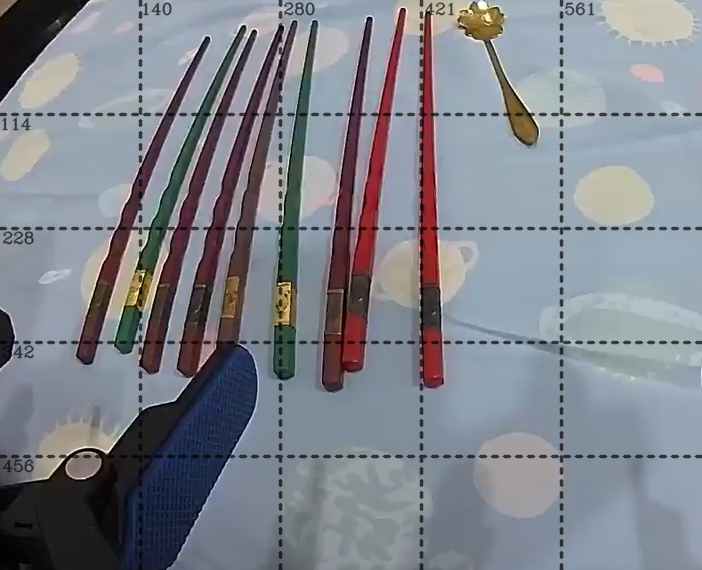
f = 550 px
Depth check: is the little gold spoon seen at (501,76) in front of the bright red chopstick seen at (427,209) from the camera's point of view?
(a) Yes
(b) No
b
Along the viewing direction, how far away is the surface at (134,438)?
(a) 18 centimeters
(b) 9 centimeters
b
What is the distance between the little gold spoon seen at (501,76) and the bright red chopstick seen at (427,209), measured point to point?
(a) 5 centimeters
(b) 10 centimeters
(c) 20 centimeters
b
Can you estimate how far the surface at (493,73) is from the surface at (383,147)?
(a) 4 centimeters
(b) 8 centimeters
b
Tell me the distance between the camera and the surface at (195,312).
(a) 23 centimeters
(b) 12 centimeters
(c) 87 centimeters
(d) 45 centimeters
a
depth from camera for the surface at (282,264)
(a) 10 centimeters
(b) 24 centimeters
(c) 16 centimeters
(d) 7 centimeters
b
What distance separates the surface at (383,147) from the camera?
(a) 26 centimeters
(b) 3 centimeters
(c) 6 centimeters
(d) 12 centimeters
a
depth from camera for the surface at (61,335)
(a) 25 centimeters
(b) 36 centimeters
a
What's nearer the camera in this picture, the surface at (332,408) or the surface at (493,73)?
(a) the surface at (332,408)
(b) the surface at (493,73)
a
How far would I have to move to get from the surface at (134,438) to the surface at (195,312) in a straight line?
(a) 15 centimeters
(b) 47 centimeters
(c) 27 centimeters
a
